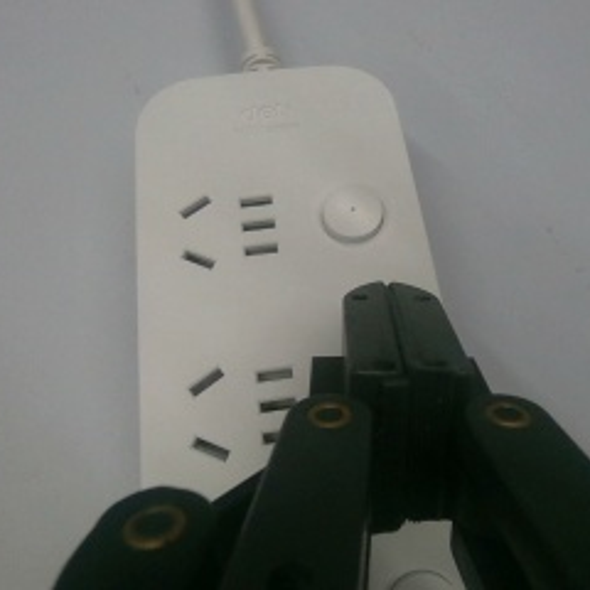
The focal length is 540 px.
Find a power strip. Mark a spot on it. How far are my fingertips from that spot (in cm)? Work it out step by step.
Where the fingertips would meet: at (370, 325), depth ≈ 11.2 cm
Power strip: at (281, 220), depth ≈ 12.3 cm
Forward = object depth − fingertip depth = 12.3 − 11.2 = 1.1 cm
Right of the fingertips ≈ -2.0 cm
Down from the fingertips ≈ -2.4 cm
Total distance = √(forward² + right² + down²) = √(1.1² + (-2.0)² + (-2.4)²) = 3.3 cm
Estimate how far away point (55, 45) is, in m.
0.18
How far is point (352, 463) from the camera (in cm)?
6.1
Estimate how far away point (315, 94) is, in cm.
13.6
